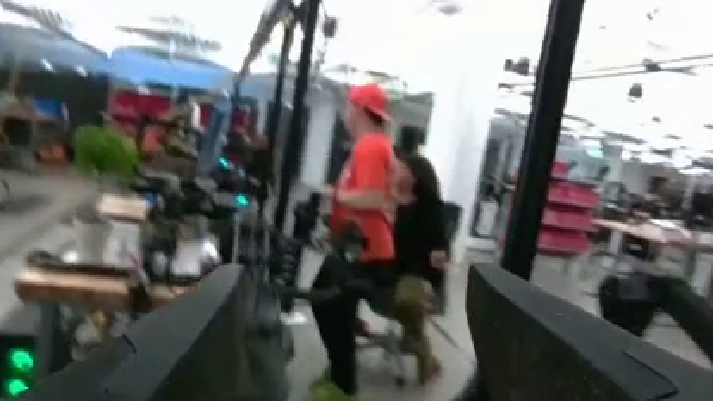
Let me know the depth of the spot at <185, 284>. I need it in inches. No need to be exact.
around 72 in
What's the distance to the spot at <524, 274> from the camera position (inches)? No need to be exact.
around 30 in
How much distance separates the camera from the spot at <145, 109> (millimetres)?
around 5437 mm
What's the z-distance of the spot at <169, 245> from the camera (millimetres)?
around 1866 mm
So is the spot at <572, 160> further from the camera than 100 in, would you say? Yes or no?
yes
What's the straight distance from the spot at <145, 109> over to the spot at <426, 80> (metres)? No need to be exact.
around 2.81 m
